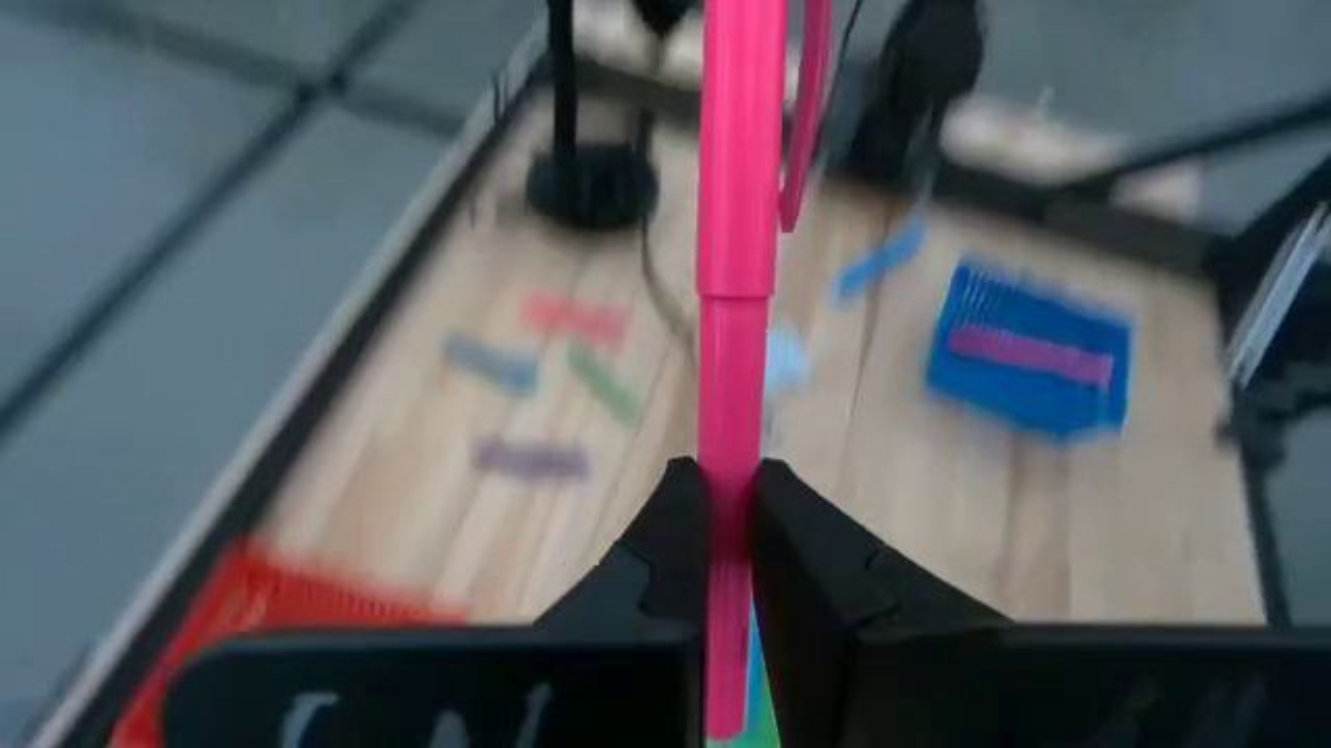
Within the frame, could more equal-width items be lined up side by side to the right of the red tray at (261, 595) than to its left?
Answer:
Yes.
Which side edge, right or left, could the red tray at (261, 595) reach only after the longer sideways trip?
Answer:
Right.
